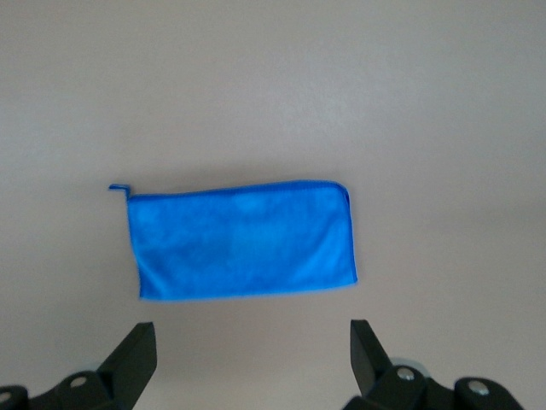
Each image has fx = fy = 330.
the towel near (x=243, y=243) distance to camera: 44.1 cm.
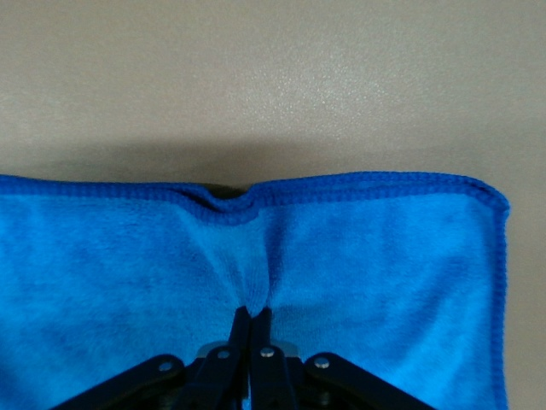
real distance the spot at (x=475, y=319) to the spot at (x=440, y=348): 2.3 cm.
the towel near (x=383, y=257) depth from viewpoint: 15.5 cm.
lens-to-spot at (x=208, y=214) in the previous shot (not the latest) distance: 43.5 cm.
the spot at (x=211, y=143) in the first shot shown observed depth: 42.0 cm.
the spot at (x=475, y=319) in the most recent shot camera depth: 16.4 cm.
